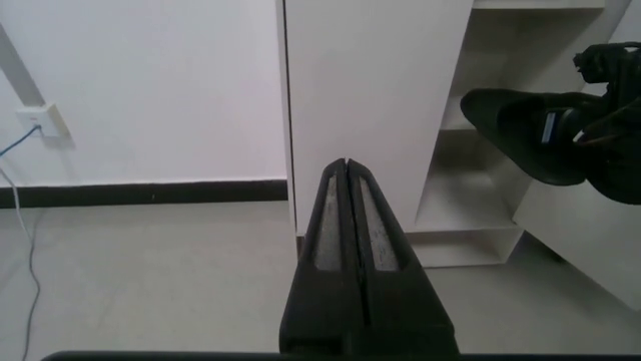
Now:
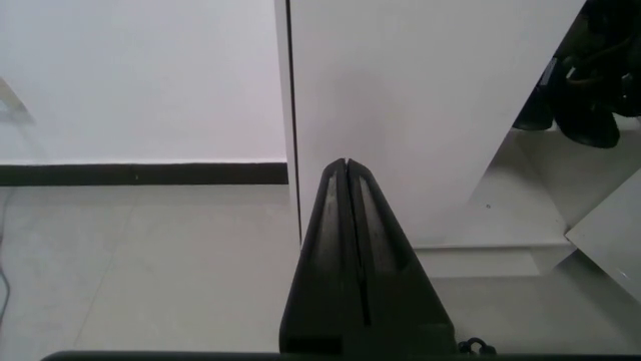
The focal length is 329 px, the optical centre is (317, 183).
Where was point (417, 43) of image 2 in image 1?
[367, 60]
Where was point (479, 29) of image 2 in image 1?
[404, 51]
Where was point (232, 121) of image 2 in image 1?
[237, 143]
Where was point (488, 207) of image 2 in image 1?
[446, 201]
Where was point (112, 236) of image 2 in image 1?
[131, 245]
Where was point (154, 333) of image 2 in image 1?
[170, 320]
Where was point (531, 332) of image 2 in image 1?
[496, 307]
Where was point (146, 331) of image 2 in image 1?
[163, 319]
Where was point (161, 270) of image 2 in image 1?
[175, 270]
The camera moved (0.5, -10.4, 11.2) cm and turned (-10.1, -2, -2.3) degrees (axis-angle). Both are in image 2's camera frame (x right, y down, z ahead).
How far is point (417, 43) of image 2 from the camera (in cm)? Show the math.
Match in image 1: (367, 60)
Lens distortion: small
Without the rotation = (367, 60) rotated by (10.1, 2, 2.3) degrees = (390, -10)
Shift in y = -10 − 43 = -53 px
Pixels from centre = -10 − 183 = -193 px
Depth = (focal length × move down − pixels from centre × move ahead) ÷ shift = (329 × (-10.4) − (-193) × 11.2) ÷ (-53) = (-3421.6 − (-2161.6)) ÷ (-53) = -1260 ÷ (-53) = 23.8 cm
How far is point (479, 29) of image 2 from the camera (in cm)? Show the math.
Match in image 1: (404, 51)
Lens distortion: small
Without the rotation = (404, 51) rotated by (10.1, 2, 2.3) degrees = (432, -20)
Shift in y = -20 − 29 = -49 px
Pixels from centre = -20 − 183 = -203 px
Depth = (focal length × move down − pixels from centre × move ahead) ÷ shift = (329 × (-10.4) − (-203) × 11.2) ÷ (-49) = (-3421.6 − (-2273.6)) ÷ (-49) = -1148 ÷ (-49) = 23.4 cm
